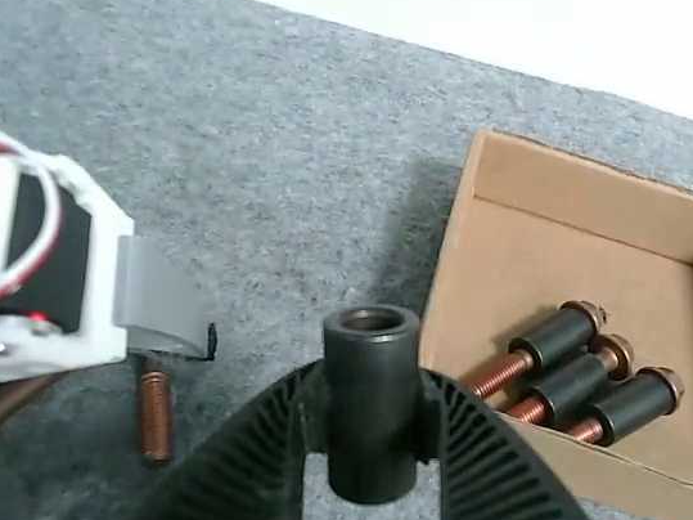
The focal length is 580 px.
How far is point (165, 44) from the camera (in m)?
0.349
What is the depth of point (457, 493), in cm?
8.8
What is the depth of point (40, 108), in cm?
28.7
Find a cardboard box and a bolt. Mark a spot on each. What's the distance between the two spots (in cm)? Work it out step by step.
Cardboard box: pixel (689, 272), depth ~ 30.8 cm
Bolt: pixel (575, 323), depth ~ 24.4 cm
Difference in the image plane ~ 8.2 cm
Depth difference = 30.8 - 24.4 = 6.4 cm
Distance = sqrt(difference in the image plane**2 + depth difference**2) = sqrt(8.2**2 + 6.4**2) = 10.4 cm
